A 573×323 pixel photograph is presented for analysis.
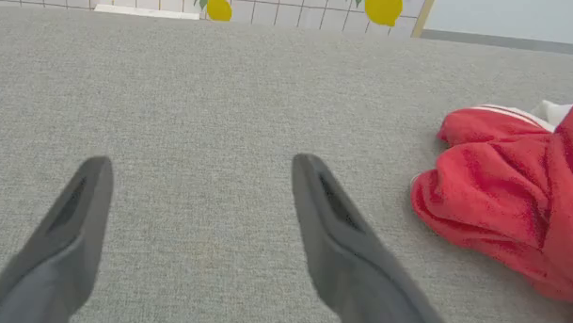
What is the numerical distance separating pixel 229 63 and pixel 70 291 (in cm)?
31.1

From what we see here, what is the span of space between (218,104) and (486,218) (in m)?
0.17

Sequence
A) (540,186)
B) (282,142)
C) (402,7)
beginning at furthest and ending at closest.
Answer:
(402,7)
(282,142)
(540,186)

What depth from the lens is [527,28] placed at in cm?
126.9

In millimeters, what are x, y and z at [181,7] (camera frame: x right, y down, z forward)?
(-211, -318, 905)

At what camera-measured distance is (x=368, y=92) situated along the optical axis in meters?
0.37

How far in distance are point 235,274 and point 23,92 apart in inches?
7.88

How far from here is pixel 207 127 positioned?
0.976ft

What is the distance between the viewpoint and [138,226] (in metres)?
0.23

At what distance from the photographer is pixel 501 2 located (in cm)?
121.0

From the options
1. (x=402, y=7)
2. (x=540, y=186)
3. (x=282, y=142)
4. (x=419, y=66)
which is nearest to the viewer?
(x=540, y=186)

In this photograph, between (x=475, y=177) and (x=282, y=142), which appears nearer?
(x=475, y=177)

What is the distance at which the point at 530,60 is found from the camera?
1.605ft

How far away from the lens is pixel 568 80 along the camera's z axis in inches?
18.24

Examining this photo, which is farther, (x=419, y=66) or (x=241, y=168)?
(x=419, y=66)

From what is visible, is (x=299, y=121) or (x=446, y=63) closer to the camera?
(x=299, y=121)

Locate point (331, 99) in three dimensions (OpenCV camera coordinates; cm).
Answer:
(3.2, -4.7, 35.3)

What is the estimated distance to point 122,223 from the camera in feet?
0.75

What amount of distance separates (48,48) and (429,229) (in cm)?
30.6

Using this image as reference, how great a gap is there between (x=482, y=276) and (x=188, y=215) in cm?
15.2

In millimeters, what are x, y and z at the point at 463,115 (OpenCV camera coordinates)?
(108, -30, 315)

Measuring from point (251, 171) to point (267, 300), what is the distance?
0.08 metres

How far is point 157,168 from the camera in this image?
26.3cm
